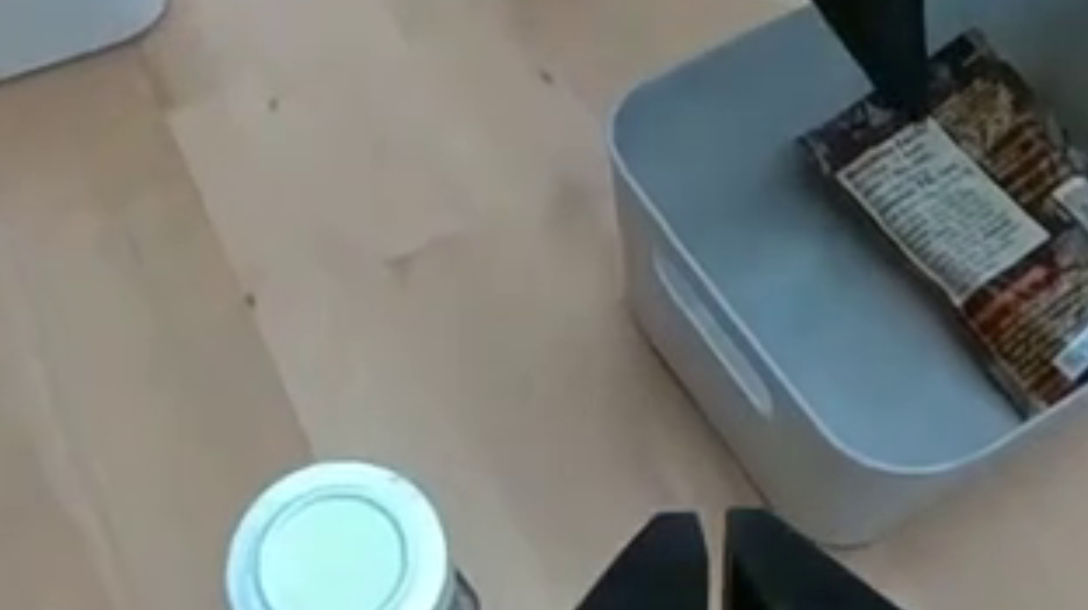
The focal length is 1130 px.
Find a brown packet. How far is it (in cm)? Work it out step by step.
Position in the image: (1006, 224)
Edge pixels: (930, 280), (1081, 157)
Span in pixels = sqrt((1081 - 930)**2 + (280 - 157)**2) = 195 px
True span ~ 6.8 cm
Depth = focal length * true span / span in pixels = 1130 * 6.8 / 195 = 39.4 cm
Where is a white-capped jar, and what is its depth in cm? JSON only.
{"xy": [357, 608], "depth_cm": 22.2}
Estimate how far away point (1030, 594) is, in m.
0.336
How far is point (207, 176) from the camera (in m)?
0.401
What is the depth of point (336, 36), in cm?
43.3
